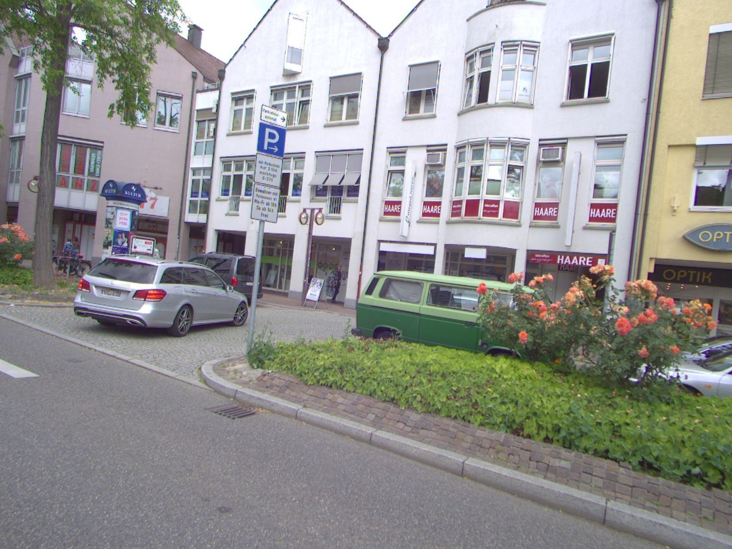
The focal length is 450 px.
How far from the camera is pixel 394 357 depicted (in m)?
6.29

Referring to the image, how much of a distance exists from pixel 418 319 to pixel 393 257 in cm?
1284

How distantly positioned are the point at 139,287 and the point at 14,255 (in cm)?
784

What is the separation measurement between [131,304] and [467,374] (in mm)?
6163

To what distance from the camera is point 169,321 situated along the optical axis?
8692 millimetres

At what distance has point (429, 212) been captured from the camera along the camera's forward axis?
18721 millimetres

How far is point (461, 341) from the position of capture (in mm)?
8858

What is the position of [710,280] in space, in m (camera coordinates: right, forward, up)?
(11.89, 15.65, -0.20)

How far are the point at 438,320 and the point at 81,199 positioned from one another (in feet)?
86.1

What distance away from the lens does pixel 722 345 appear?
9.32 metres

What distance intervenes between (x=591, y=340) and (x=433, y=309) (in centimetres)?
411

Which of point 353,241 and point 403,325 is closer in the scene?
point 403,325

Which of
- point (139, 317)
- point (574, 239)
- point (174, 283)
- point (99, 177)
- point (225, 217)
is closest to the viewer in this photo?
point (139, 317)

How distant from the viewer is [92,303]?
826 cm

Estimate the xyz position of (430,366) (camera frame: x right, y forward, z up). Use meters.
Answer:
(0.82, 5.72, -1.12)

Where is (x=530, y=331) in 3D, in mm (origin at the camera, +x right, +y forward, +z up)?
(2272, 6229, -750)

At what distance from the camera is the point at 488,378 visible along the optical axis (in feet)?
18.0

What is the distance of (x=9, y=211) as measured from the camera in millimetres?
32274

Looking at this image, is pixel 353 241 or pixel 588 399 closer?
pixel 588 399

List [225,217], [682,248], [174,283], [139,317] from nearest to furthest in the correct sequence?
1. [139,317]
2. [174,283]
3. [682,248]
4. [225,217]

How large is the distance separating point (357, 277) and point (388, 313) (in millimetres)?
10396

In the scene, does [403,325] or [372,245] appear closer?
[403,325]

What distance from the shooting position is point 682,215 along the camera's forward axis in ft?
46.9
